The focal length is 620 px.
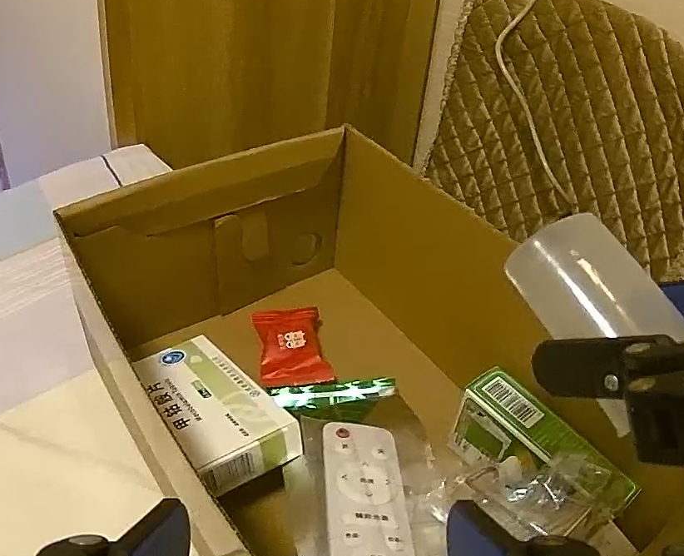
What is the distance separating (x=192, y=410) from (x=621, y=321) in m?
0.233

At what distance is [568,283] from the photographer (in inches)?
7.66

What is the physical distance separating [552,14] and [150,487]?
0.670 meters

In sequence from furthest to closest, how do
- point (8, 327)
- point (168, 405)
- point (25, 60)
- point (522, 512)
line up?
1. point (25, 60)
2. point (8, 327)
3. point (168, 405)
4. point (522, 512)

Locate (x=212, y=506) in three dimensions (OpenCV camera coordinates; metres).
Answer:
(-0.045, 0.078, 0.201)

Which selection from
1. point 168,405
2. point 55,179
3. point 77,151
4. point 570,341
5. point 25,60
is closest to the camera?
point 570,341

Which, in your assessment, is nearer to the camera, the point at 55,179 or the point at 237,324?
the point at 237,324

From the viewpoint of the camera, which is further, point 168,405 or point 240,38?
point 240,38

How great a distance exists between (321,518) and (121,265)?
0.676 feet

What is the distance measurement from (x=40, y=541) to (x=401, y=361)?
26.9 cm

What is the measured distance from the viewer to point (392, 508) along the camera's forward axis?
27.3cm

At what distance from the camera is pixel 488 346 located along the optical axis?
1.248ft

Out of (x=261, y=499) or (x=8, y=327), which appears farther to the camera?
(x=8, y=327)

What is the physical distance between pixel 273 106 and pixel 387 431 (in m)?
0.546

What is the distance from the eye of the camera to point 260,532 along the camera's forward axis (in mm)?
327

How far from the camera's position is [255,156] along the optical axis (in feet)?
1.286

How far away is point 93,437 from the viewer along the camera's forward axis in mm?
364

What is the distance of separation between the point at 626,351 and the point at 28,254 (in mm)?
491

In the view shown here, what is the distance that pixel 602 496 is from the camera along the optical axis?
0.903ft

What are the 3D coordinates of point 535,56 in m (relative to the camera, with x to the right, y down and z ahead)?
(0.237, -0.279, 0.713)

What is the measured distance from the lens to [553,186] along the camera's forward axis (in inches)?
28.97

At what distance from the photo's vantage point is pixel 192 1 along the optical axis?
1.999 ft

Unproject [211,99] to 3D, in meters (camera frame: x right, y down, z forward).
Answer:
(-0.150, -0.212, 0.700)
